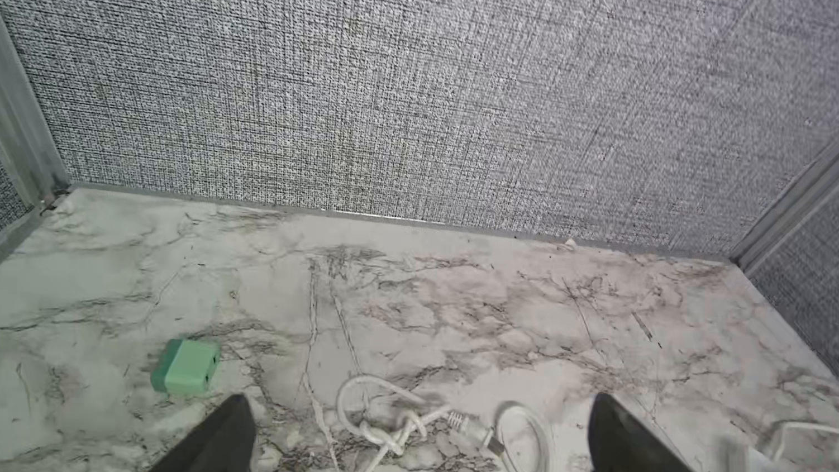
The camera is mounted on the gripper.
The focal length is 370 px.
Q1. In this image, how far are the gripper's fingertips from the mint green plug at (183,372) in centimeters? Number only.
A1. 33.6

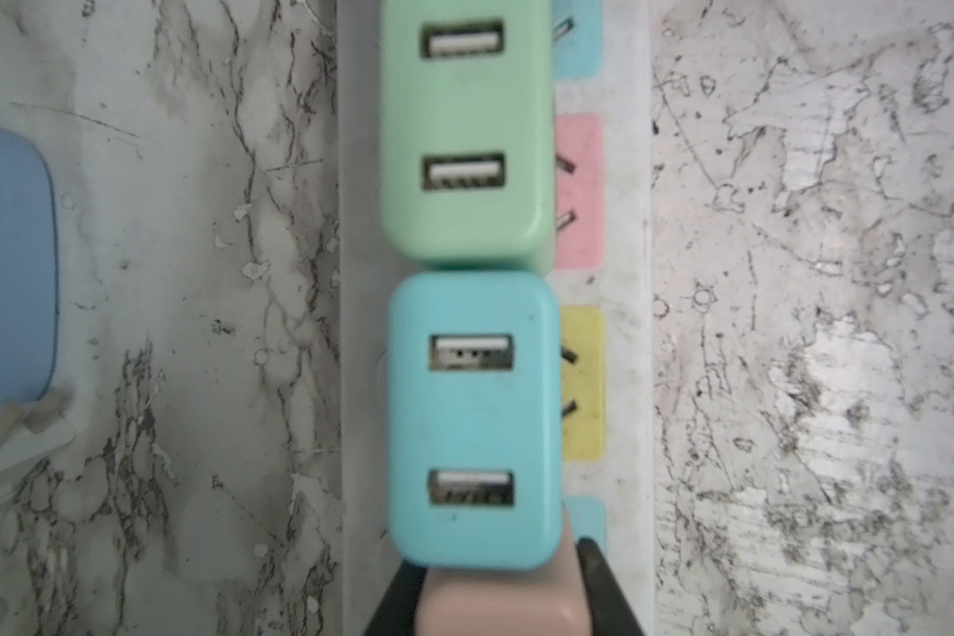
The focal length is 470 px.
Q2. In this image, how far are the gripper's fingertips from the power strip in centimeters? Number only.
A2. 5.8

